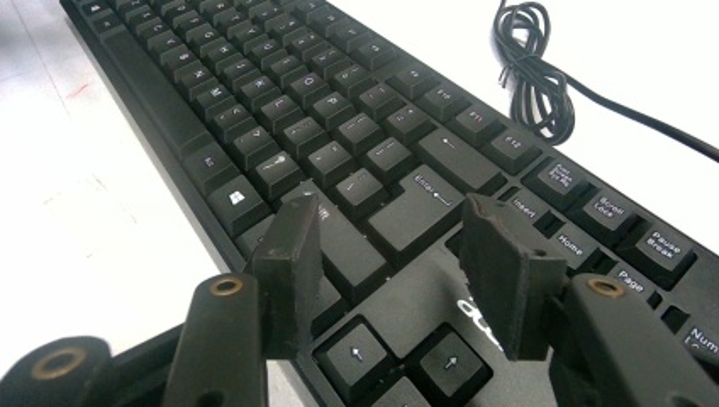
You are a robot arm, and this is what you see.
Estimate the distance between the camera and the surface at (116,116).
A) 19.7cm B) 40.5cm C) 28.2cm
A

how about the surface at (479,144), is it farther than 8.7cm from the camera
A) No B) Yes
B

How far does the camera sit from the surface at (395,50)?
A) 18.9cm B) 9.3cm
A

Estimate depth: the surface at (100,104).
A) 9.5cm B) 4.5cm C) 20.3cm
C

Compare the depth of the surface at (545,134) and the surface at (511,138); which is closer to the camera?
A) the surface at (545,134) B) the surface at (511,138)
B

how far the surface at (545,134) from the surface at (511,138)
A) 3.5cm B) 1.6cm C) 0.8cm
A

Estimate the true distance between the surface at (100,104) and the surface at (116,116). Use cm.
1.6cm

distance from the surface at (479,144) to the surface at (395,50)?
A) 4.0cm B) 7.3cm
B

